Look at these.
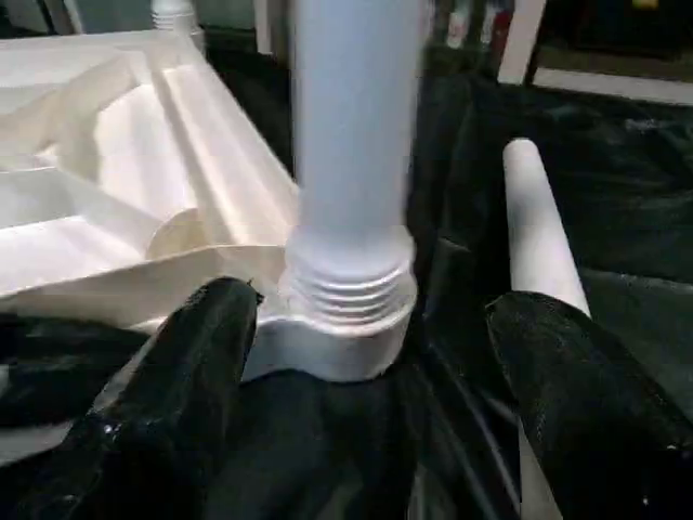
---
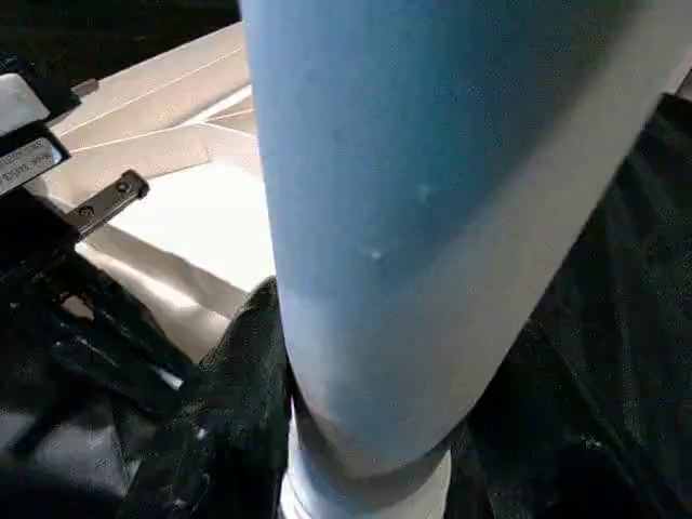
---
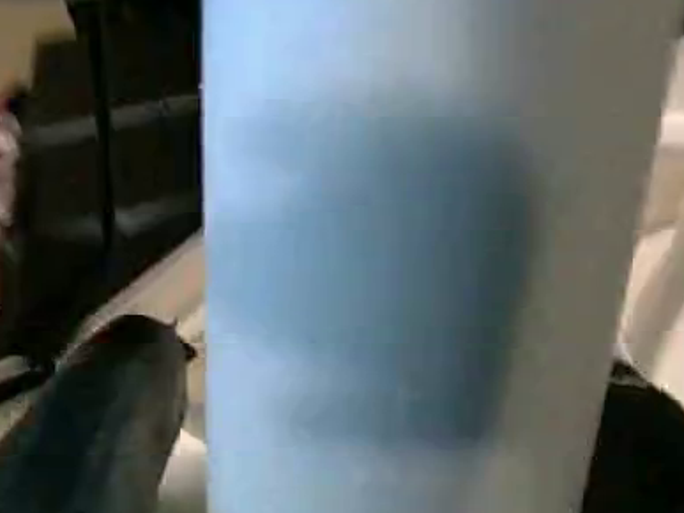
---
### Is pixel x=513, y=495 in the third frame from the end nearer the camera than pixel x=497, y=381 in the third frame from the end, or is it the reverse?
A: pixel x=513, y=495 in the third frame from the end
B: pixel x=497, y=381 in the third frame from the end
A

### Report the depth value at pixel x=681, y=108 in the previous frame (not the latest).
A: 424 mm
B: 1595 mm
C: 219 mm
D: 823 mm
A

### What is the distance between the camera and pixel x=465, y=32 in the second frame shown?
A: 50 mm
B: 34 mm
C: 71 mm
B

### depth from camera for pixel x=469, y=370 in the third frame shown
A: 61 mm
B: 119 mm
A

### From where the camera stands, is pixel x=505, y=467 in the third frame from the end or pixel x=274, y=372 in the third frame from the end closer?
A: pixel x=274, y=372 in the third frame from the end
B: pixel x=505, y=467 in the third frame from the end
B

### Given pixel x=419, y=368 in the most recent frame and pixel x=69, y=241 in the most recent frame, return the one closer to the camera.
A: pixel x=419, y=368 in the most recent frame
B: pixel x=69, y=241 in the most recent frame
A

